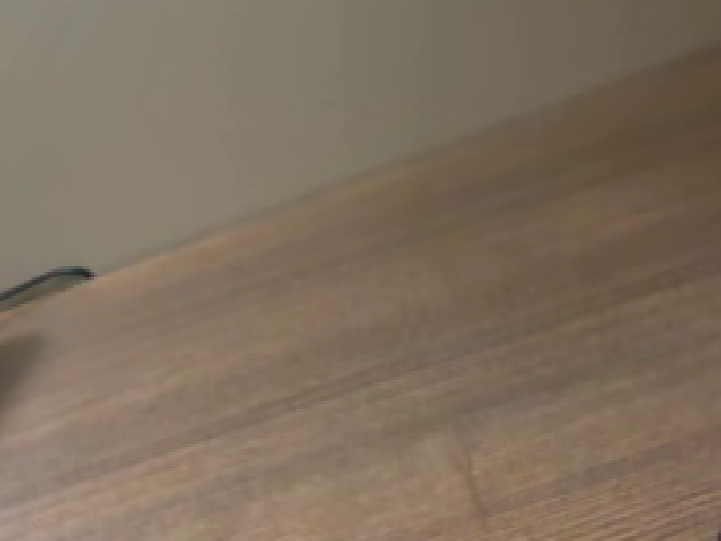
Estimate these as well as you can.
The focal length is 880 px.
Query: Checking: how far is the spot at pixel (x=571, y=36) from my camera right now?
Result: Around 0.612 m.
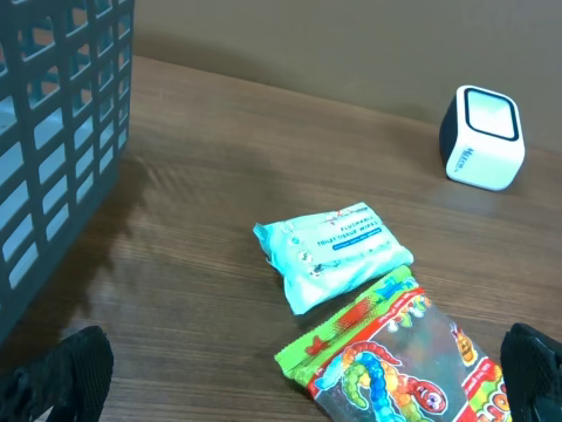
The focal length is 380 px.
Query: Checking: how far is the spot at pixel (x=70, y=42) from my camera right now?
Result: Around 0.203 m.
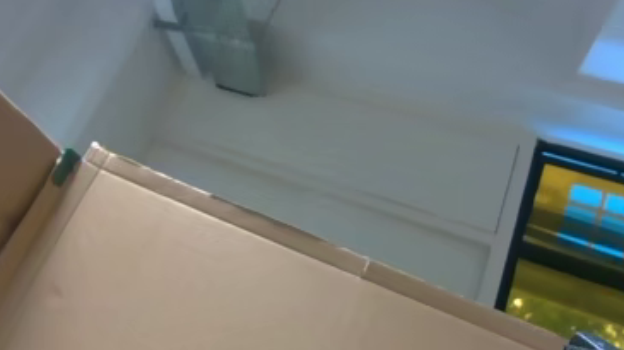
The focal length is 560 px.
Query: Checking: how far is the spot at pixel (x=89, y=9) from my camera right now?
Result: Around 2.569 m.
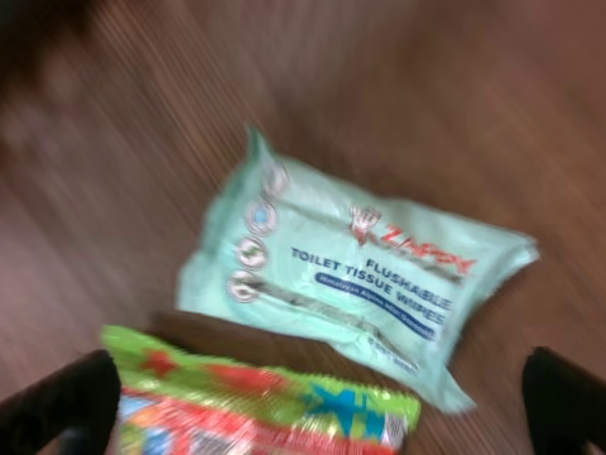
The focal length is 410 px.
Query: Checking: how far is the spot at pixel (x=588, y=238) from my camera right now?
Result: Around 0.173 m.
